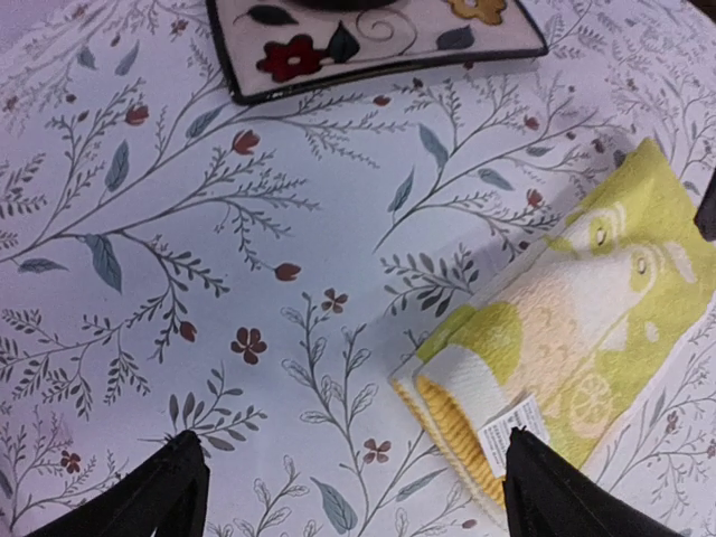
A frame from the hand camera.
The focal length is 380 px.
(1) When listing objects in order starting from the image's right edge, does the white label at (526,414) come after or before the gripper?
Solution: Before.
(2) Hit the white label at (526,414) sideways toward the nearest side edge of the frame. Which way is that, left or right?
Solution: Right.
